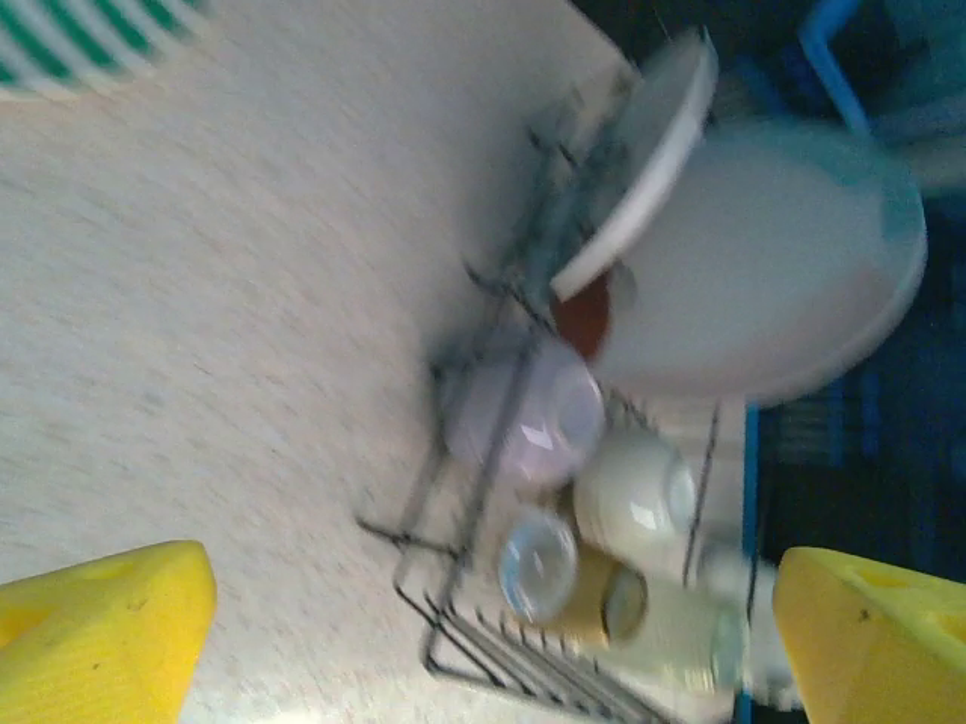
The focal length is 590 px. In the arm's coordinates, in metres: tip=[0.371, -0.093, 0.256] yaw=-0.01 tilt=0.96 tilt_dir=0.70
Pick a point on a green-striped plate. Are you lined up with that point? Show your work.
Green-striped plate: at (65, 49)
Where the gripper would land, going straight down: (97, 470)
Gap right in the image ~ -0.026 m
Gap up in the image ~ 0.182 m
Image right, in the arm's axes = (cos(yaw), sin(yaw)) = (cos(-0.01), sin(-0.01)) = (1.000, -0.010)
Image up, in the arm's axes = (-sin(yaw), cos(yaw)) = (0.010, 1.000)
Move = gap right * image right + gap up * image up = -0.026 * (1.000, -0.010) + 0.182 * (0.010, 1.000) = (-0.024, 0.182) m
Target = tip + move = (0.371, -0.093) + (-0.024, 0.182) = (0.347, 0.089) m
Distance to move = sqrt((-0.024)**2 + 0.182**2) = 0.184 m
Lined up (within 0.02 m)? 0.184 >= 0.02, so no
